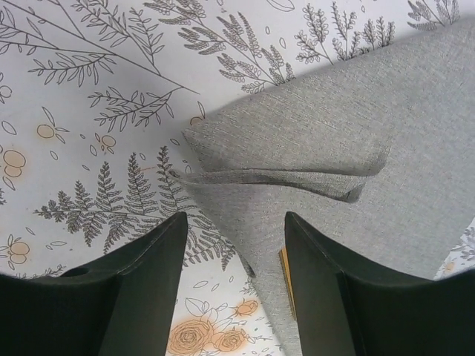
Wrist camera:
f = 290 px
The distance from the camera to the cloth near (325, 129) is 219 mm.
To line up with the cloth near (325, 129), the gripper must shift right.
